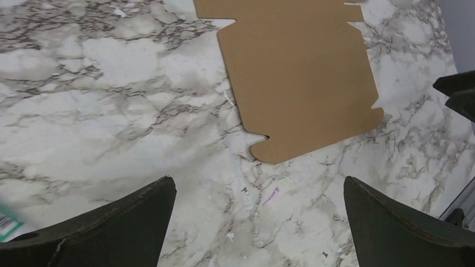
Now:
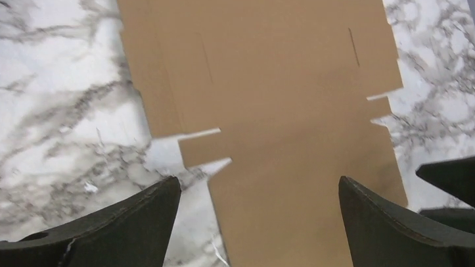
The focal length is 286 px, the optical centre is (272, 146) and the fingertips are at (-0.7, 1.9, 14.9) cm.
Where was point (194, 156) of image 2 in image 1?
[205, 11]
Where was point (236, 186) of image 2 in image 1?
[240, 44]
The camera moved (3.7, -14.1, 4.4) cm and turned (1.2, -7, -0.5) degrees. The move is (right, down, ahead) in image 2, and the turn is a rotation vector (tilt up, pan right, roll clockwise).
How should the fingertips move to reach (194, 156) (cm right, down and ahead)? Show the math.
In image 1: (205, 11)
Lens distortion: small
With the camera's turn undone = (205, 11) rotated by (-1.2, 7, 0.5) degrees = (243, 20)
Disparity in y = 20 − 156 = -136 px
Pixels from centre = 20 − 146 = -126 px
Depth = (focal length × move down − pixels from centre × move ahead) / disparity = (286 × (-14.1) − (-126) × 4.4) / (-136) = (-4032.6 − (-554.4)) / (-136) = -3478.2 / (-136) = 25.6 cm
Right of the camera = (x − centre x) × depth / focal length = (194 − 272) × 25.6 / 286 = -7.0 cm
Down from the camera = (y − centre y) × depth / focal length = (156 − 146) × 25.6 / 286 = 0.9 cm
From the fingertips = (right, down, depth) − fingertips = (-7.0, 0.9, 25.6) − (-0.7, 1.9, 14.9) = (-6.3, -1.0, 10.7) cm
If I closed now, would that point be between the fingertips? no
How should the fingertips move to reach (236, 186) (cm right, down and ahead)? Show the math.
In image 1: (240, 44)
Lens distortion: small
With the camera's turn undone = (240, 44) rotated by (-1.2, 7, 0.5) degrees = (276, 51)
Disparity in y = 51 − 186 = -135 px
Pixels from centre = 51 − 146 = -95 px
Depth = (focal length × move down − pixels from centre × move ahead) / disparity = (286 × (-14.1) − (-95) × 4.4) / (-135) = (-4032.6 − (-418)) / (-135) = -3614.6 / (-135) = 26.8 cm
Right of the camera = (x − centre x) × depth / focal length = (236 − 272) × 26.8 / 286 = -3.4 cm
Down from the camera = (y − centre y) × depth / focal length = (186 − 146) × 26.8 / 286 = 3.7 cm
From the fingertips = (right, down, depth) − fingertips = (-3.4, 3.7, 26.8) − (-0.7, 1.9, 14.9) = (-2.7, 1.8, 11.9) cm
If I closed now, would that point be between the fingertips? no
